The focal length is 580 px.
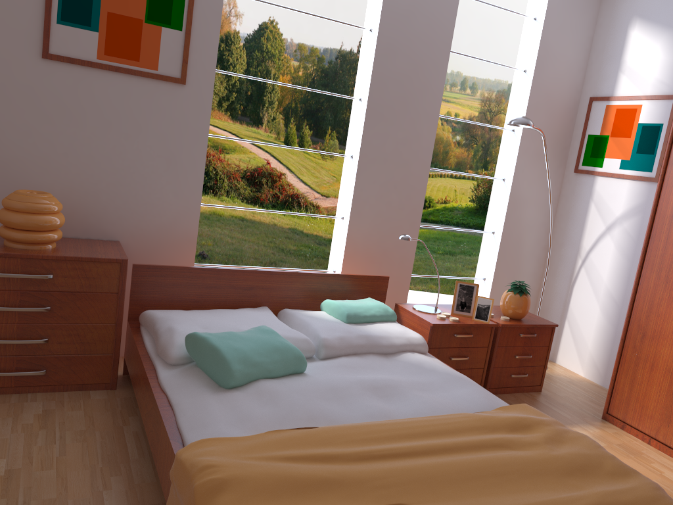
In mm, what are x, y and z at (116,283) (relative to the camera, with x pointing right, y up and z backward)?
(-982, -139, -2596)

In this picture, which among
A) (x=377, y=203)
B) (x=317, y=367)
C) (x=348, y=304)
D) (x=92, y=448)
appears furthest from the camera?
(x=377, y=203)

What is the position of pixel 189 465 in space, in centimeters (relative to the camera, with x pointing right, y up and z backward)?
(-40, -58, -159)

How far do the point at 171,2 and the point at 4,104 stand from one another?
2.96 feet

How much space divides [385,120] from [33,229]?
1.98 m

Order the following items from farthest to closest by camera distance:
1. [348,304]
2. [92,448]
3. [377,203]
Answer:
[377,203] > [348,304] > [92,448]

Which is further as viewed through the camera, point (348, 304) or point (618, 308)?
point (618, 308)

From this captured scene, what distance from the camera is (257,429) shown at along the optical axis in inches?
74.6

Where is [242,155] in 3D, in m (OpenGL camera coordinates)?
(-0.85, 0.87, -5.26)

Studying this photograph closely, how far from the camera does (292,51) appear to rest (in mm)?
5227

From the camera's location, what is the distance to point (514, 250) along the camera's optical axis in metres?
4.11

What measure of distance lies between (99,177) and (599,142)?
3.12 m

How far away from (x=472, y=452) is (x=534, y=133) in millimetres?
2681

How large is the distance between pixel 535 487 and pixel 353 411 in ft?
2.16

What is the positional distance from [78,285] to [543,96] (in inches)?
123

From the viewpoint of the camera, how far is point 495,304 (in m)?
4.14

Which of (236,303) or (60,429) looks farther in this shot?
(236,303)

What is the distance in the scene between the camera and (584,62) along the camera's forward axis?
4010mm

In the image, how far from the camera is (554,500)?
1.67m

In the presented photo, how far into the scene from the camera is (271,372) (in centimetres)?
226

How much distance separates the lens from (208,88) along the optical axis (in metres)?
2.98

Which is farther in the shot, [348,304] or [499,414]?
[348,304]

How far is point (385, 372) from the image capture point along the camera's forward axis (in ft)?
8.51
